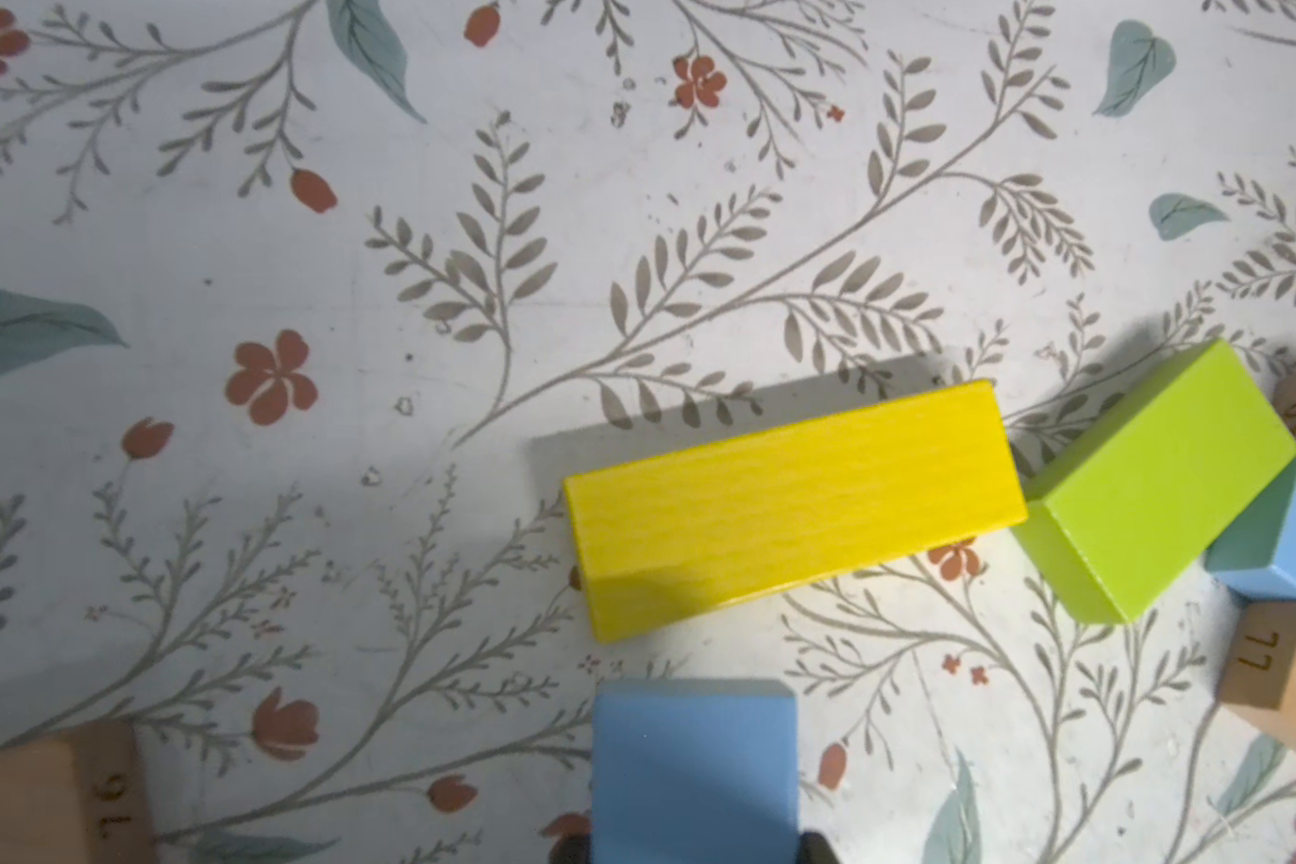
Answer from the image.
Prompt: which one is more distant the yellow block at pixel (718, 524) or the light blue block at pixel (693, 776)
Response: It would be the yellow block.

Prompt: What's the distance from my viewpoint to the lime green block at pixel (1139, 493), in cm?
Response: That's 13.3 centimeters.

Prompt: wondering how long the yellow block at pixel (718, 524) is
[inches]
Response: Around 3.5 inches, longest side.

